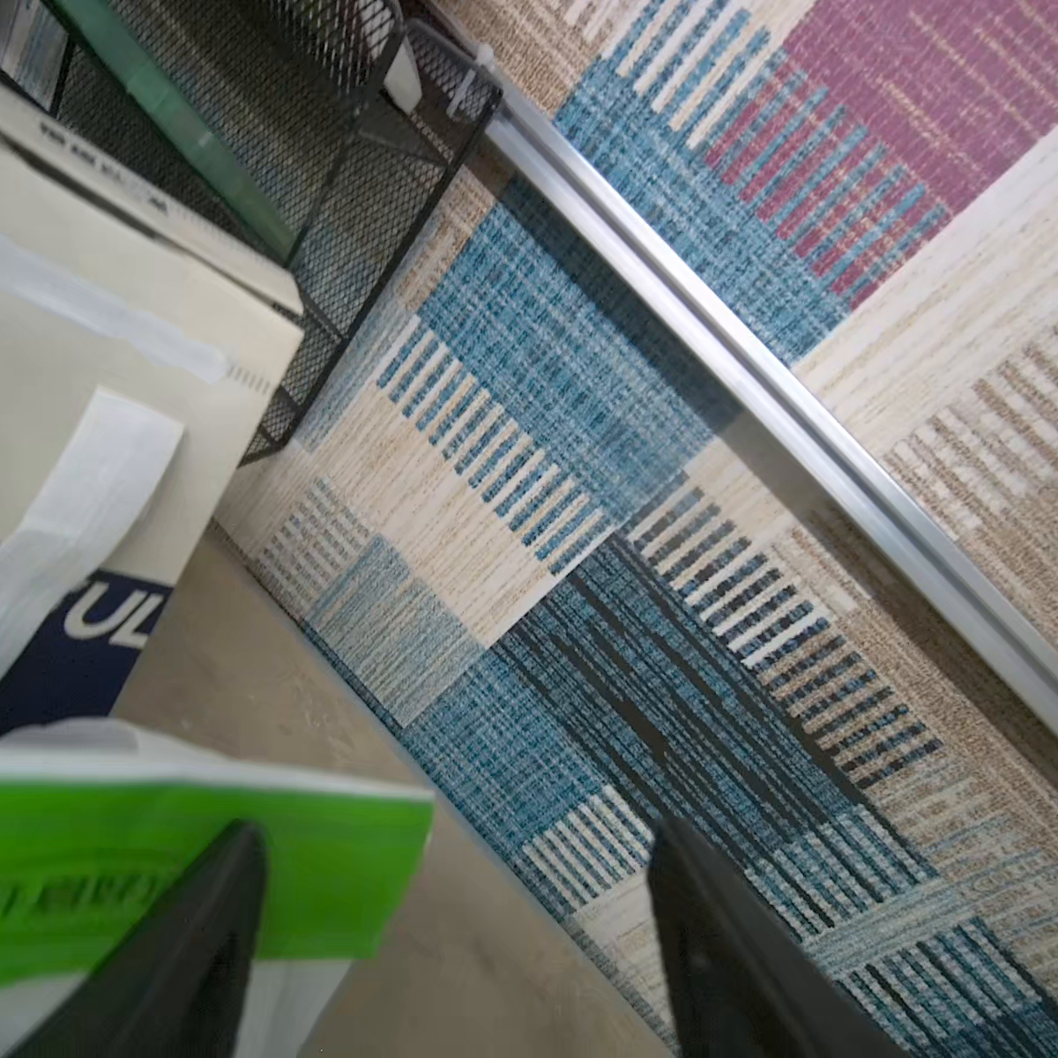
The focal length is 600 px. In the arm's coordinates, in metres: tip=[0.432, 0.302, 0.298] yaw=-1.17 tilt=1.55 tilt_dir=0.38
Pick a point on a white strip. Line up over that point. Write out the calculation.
White strip: pixel (115, 457)
Going straight down, the gripper lands at: (331, 966)
Gap right in the picture ≈ -0.091 m
Gap up in the picture ≈ 0.094 m
Picture right, in the arm's axes = (cos(yaw), sin(yaw)) = (cos(-1.17), sin(-1.17)) = (0.390, -0.921)
Picture up, in the arm's axes = (-sin(yaw), cos(yaw)) = (0.921, 0.390)
Move = gap right × picture right + gap up × picture up = -0.091 × (0.390, -0.921) + 0.094 × (0.921, 0.390) = (0.051, 0.120) m
New position = tip + move = (0.432, 0.302) + (0.051, 0.120) = (0.483, 0.422) m
Length of the move = √(0.051² + 0.120²) = 0.130 m
Lined up to begin with (within 0.02 m)? 0.130 ≥ 0.02, so no
